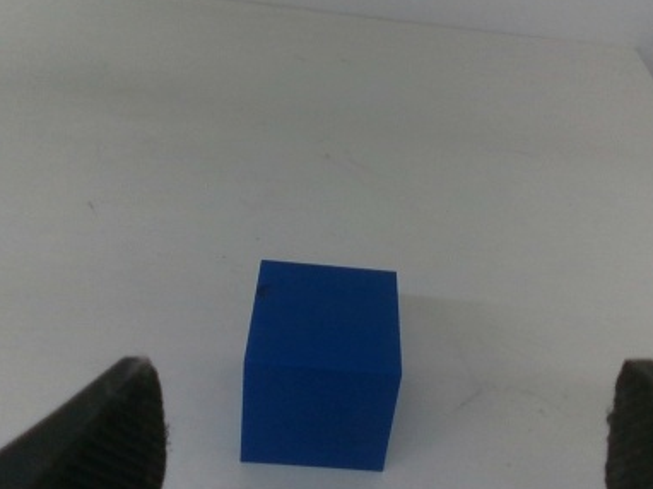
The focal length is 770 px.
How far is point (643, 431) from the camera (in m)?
0.105
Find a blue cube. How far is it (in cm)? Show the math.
Pixel: (322, 356)
Opposite edges: (314, 465), (331, 267)
Span in pixels = sqrt((331 - 314)^2 + (465 - 267)^2) = 199 px
Physical span ≈ 6.8 cm
Distance from the camera = focal length * physical span / span in pixels = 770 * 6.8 / 199 = 26.3 cm
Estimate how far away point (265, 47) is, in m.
0.557
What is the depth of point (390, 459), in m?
0.275
